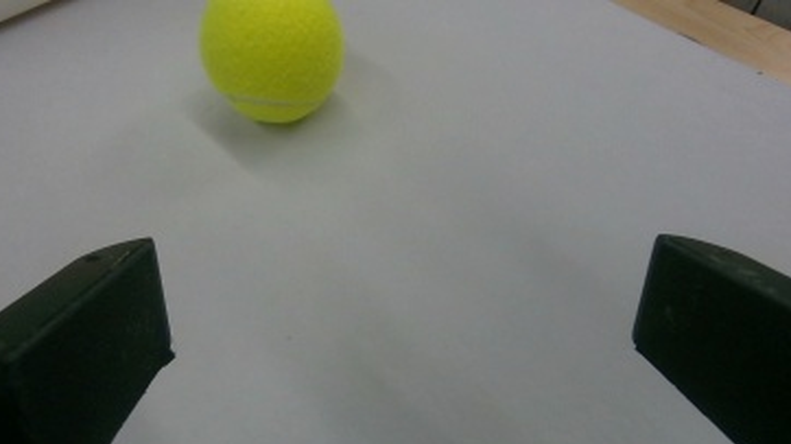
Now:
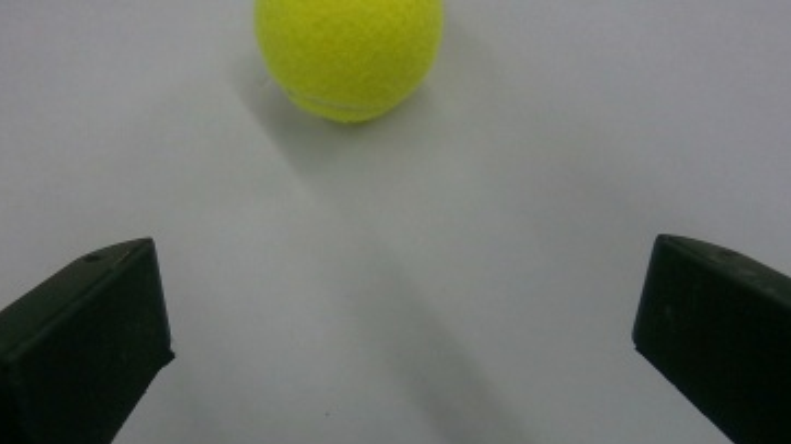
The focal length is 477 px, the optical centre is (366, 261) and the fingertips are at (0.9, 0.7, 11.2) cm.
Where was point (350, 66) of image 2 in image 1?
[275, 65]
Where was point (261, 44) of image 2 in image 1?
[206, 64]
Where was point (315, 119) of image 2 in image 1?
[254, 124]
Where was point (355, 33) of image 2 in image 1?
[276, 39]
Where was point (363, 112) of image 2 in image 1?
[291, 108]
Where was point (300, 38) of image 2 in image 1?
[236, 48]
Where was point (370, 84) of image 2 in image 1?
[292, 79]
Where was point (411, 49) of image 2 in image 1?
[320, 52]
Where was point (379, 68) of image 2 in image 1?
[297, 66]
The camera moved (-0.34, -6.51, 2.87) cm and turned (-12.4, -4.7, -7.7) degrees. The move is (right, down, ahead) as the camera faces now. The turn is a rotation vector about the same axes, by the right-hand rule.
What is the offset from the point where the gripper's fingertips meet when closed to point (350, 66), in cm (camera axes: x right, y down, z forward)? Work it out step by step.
Same point in image 1: (275, 65)
Lens distortion: small
Without the rotation = (275, 65) rotated by (12.4, 4.7, 7.7) degrees = (344, -76)
Parallax in y = -76 - 66 = -142 px
Pixels from centre = -76 - 261 = -337 px
Depth = (focal length · move down - pixels from centre · move ahead) / parallax = (477 · (-6.51) - (-337) · 2.87) / (-142) = (-3105.27 - (-967.19)) / (-142) = -2138.08 / (-142) = 15.1 cm
Right of the camera = (x - centre x) · depth / focal length = (350 - 366) · 15.1 / 477 = -0.5 cm
Down from the camera = (y - centre y) · depth / focal length = (66 - 261) · 15.1 / 477 = -6.2 cm
From the fingertips = (right, down, depth) - fingertips = (-0.5, -6.2, 15.1) - (0.9, 0.7, 11.2) = (-1.4, -6.9, 3.9) cm
Between the fingers? no
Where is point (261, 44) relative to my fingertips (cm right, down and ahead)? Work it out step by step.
Same point in image 1: (206, 64)
Lens distortion: small
Without the rotation = (206, 64) rotated by (12.4, 4.7, 7.7) degrees = (269, -84)
Parallax in y = -84 - 44 = -128 px
Pixels from centre = -84 - 261 = -345 px
Depth = (focal length · move down - pixels from centre · move ahead) / parallax = (477 · (-6.51) - (-345) · 2.87) / (-128) = (-3105.27 - (-990.15)) / (-128) = -2115.12 / (-128) = 16.5 cm
Right of the camera = (x - centre x) · depth / focal length = (261 - 366) · 16.5 / 477 = -3.6 cm
Down from the camera = (y - centre y) · depth / focal length = (44 - 261) · 16.5 / 477 = -7.5 cm
From the fingertips = (right, down, depth) - fingertips = (-3.6, -7.5, 16.5) - (0.9, 0.7, 11.2) = (-4.5, -8.2, 5.3) cm
Between the fingers? no
